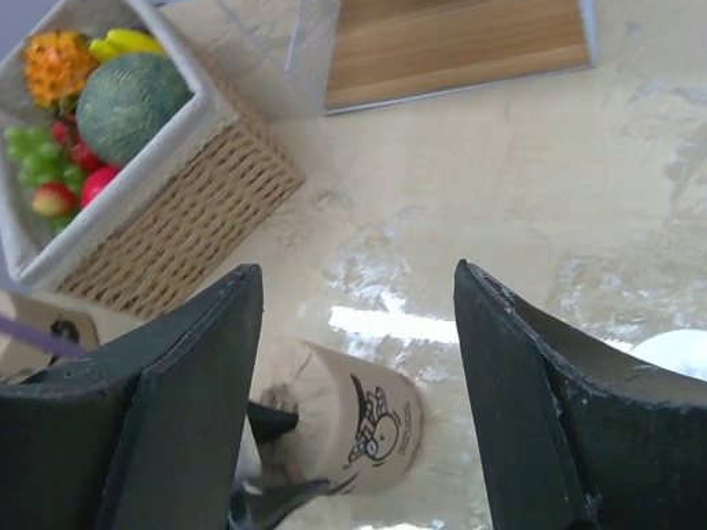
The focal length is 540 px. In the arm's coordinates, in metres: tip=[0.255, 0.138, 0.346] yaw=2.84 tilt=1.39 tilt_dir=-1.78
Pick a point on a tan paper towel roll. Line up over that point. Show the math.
Tan paper towel roll: pixel (354, 440)
Spot straight below the gripper: (559, 415)
Error right in the picture ≈ -0.122 m
Error up in the picture ≈ -0.020 m
Picture right, in the arm's axes = (cos(yaw), sin(yaw)) = (cos(2.84), sin(2.84)) = (-0.955, 0.297)
Picture up, in the arm's axes = (-sin(yaw), cos(yaw)) = (-0.297, -0.955)
Move = error right · picture right + error up · picture up = -0.122 · (-0.955, 0.297) + (-0.020) · (-0.297, -0.955) = (0.122, -0.017) m
Target = tip + move = (0.255, 0.138) + (0.122, -0.017) = (0.377, 0.121) m
Length of the move = √(0.122² + (-0.017)²) = 0.123 m
Lined up already (within 0.02 m)? 0.123 ≥ 0.02, so no
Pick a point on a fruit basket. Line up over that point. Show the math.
Fruit basket: pixel (207, 179)
Spot straight below the gripper: (559, 415)
Error right in the picture ≈ -0.278 m
Error up in the picture ≈ 0.224 m
Picture right, in the arm's axes = (cos(yaw), sin(yaw)) = (cos(2.84), sin(2.84)) = (-0.955, 0.297)
Picture up, in the arm's axes = (-sin(yaw), cos(yaw)) = (-0.297, -0.955)
Move = error right · picture right + error up · picture up = -0.278 · (-0.955, 0.297) + 0.224 · (-0.297, -0.955) = (0.199, -0.296) m
Target = tip + move = (0.255, 0.138) + (0.199, -0.296) = (0.454, -0.158) m
Length of the move = √(0.199² + (-0.296)²) = 0.357 m
Lined up already (within 0.02 m)? 0.357 ≥ 0.02, so no
